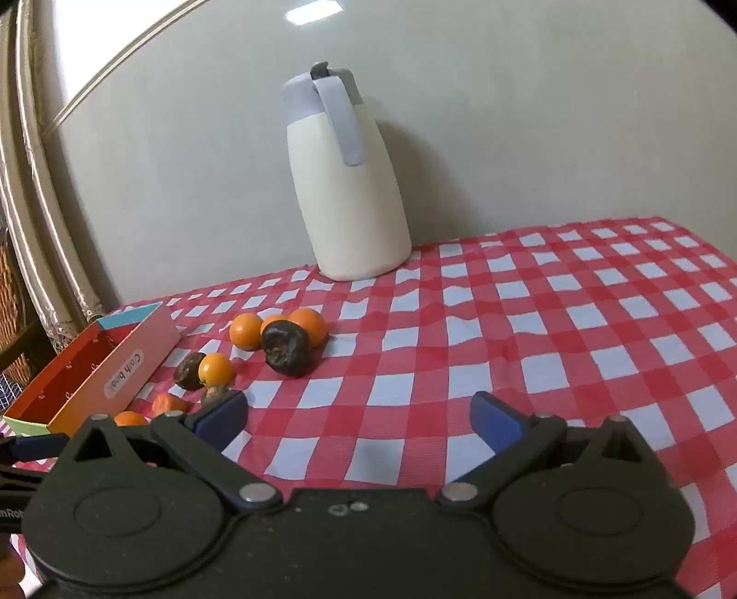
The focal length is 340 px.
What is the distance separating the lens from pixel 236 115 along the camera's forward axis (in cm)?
46.8

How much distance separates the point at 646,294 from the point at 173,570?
0.357m

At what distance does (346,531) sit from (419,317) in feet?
0.888

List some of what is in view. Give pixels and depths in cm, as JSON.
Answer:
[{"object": "fruits", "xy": [286, 348], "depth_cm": 27.6}]

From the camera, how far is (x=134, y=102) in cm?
47.3

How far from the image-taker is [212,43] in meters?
0.404

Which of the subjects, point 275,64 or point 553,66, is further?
point 275,64

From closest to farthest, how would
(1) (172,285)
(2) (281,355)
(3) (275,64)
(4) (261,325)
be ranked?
(2) (281,355), (4) (261,325), (3) (275,64), (1) (172,285)

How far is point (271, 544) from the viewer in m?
0.043

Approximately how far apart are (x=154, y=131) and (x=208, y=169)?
0.524 feet

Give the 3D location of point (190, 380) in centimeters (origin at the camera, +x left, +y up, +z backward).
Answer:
(15.9, -6.2, -29.0)

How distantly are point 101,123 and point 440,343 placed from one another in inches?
31.57

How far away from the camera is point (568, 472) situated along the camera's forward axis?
2.20 inches

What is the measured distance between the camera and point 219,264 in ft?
2.020

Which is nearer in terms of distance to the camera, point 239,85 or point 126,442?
point 126,442

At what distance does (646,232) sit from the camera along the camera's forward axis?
0.331 m

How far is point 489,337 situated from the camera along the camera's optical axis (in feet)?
0.837

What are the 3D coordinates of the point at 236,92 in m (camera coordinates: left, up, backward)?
(0.201, 0.359, -0.448)
